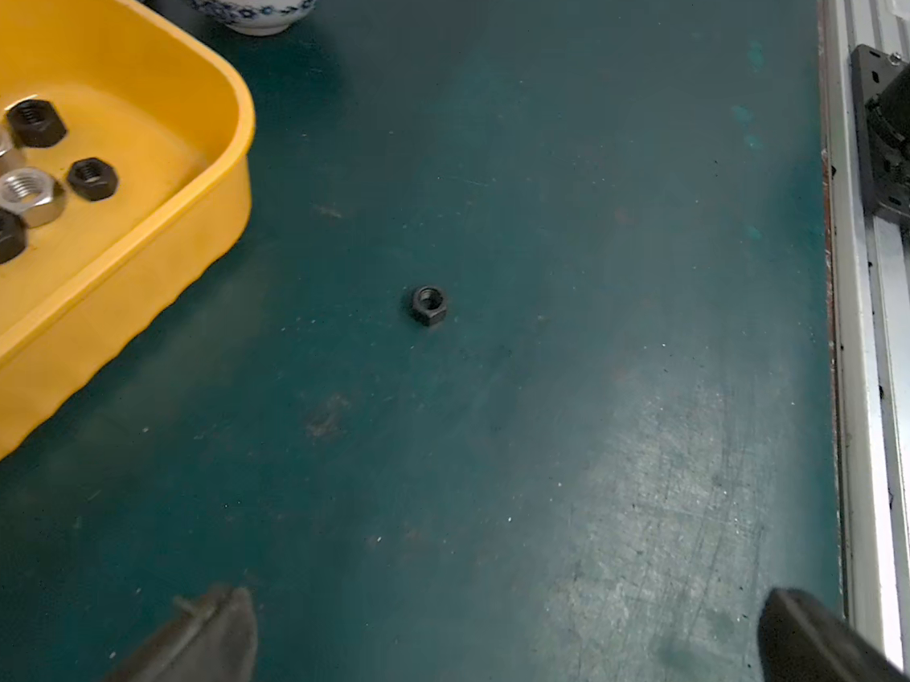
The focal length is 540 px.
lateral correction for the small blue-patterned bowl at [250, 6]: left
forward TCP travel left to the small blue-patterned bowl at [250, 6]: 27.6 cm
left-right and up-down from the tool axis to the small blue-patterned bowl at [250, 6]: left by 14.1 cm, then up by 9.6 cm
